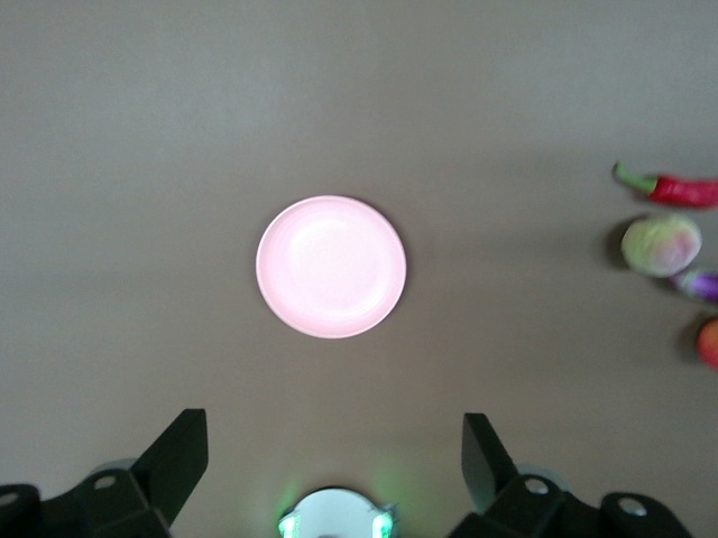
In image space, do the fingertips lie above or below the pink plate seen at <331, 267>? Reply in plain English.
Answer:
In the picture, the fingertips are below the pink plate seen at <331, 267>.
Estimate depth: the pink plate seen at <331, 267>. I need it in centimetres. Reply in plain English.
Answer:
Roughly 60.0 cm from the viewpoint.
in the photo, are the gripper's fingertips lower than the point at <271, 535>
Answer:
No.
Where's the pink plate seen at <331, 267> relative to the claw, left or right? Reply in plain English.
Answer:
The answer is left.
